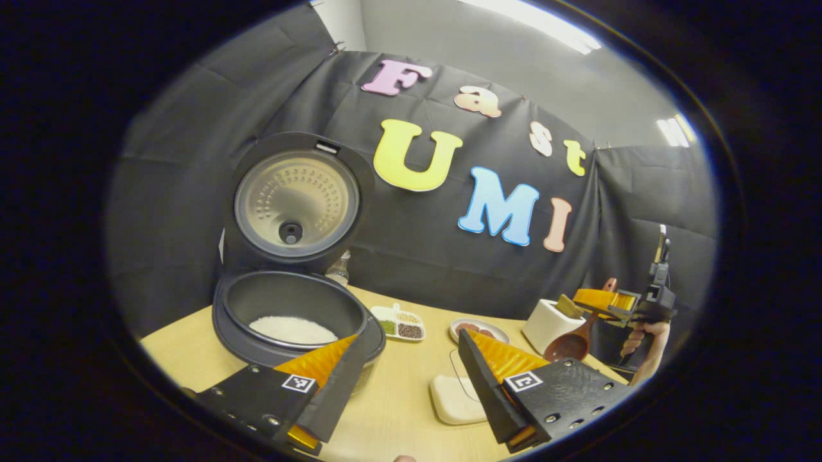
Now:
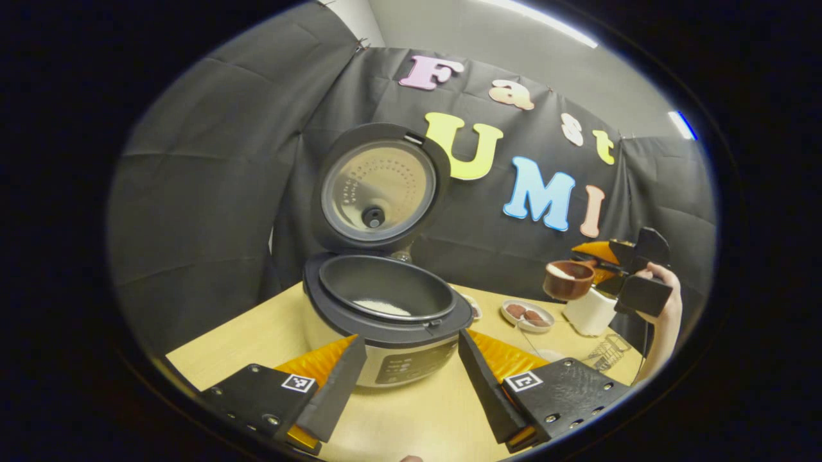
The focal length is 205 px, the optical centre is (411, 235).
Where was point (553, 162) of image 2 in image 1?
[515, 173]
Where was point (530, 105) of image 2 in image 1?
[497, 113]
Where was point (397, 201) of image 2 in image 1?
[317, 216]
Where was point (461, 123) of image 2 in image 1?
[418, 131]
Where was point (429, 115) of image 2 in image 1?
[385, 122]
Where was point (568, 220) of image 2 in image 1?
[530, 234]
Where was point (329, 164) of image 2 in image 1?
[241, 175]
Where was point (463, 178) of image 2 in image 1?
[414, 189]
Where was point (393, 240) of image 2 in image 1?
[316, 257]
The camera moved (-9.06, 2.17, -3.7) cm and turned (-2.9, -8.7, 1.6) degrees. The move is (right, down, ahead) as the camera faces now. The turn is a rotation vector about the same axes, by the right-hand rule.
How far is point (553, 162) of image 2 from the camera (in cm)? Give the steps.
In image 1: (515, 173)
Lens distortion: too large to triangulate
Estimated depth ~ 74.3 cm
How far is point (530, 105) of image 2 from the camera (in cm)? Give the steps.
In image 1: (497, 113)
Lens distortion: too large to triangulate
Estimated depth ~ 69.3 cm
